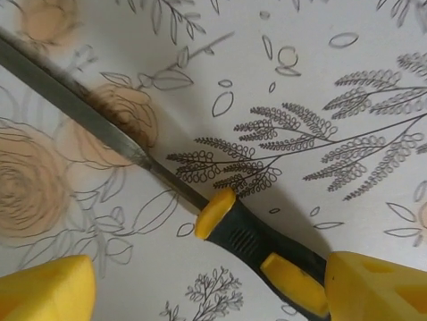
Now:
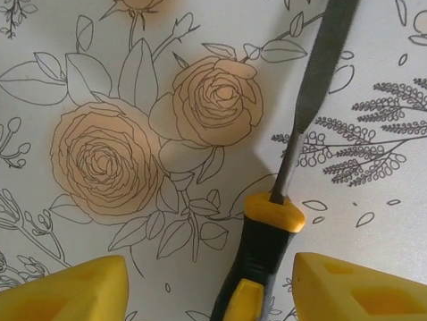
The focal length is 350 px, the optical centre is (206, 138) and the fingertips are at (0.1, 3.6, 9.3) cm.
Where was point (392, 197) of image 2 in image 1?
[273, 206]
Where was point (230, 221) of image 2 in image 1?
[134, 235]
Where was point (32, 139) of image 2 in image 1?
out of view
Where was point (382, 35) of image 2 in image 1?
[254, 66]
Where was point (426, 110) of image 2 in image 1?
[294, 130]
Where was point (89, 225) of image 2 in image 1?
out of view
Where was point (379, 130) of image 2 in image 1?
[257, 148]
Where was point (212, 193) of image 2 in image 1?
[115, 210]
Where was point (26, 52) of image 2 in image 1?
out of view
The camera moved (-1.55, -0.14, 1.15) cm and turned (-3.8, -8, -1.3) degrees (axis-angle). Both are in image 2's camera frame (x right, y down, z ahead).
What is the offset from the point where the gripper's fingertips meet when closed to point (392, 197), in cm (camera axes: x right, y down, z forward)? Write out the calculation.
Same point in image 1: (273, 206)
Lens distortion: small
Without the rotation = (273, 206) rotated by (3.8, 8, 1.3) degrees = (323, 186)
Parallax in x = 323 − 392 = -69 px
Pixels from centre = 323 − 206 = 117 px
Depth = (focal length × move right − pixels from centre × move ahead) ÷ parallax = (350 × (-1.55) − 117 × 1.15) ÷ (-69) = (-542.5 − 134.55) ÷ (-69) = -677.05 ÷ (-69) = 9.8 cm
Right of the camera = (x − centre x) × depth ÷ focal length = (392 − 206) × 9.8 ÷ 350 = 5.2 cm
Down from the camera = (y − centre y) × depth ÷ focal length = (197 − 138) × 9.8 ÷ 350 = 1.7 cm
From the fingertips = (right, down, depth) − fingertips = (5.2, 1.7, 9.8) − (0.1, 3.6, 9.3) = (5.1, -1.9, 0.5) cm
Is that point where the fingertips would close? no
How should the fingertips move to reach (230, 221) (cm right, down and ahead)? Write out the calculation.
Same point in image 1: (134, 235)
Lens distortion: small
Without the rotation = (134, 235) rotated by (3.8, 8, 1.3) degrees = (183, 208)
Parallax in x = 183 − 230 = -47 px
Pixels from centre = 183 − 206 = -23 px
Depth = (focal length × move right − pixels from centre × move ahead) ÷ parallax = (350 × (-1.55) − (-23) × 1.15) ÷ (-47) = (-542.5 − (-26.45)) ÷ (-47) = -516.05 ÷ (-47) = 11.0 cm
Right of the camera = (x − centre x) × depth ÷ focal length = (230 − 206) × 11.0 ÷ 350 = 0.8 cm
Down from the camera = (y − centre y) × depth ÷ focal length = (221 − 138) × 11.0 ÷ 350 = 2.6 cm
From the fingertips = (right, down, depth) − fingertips = (0.8, 2.6, 11.0) − (0.1, 3.6, 9.3) = (0.7, -1.0, 1.7) cm
Is that point where the fingertips would close? no
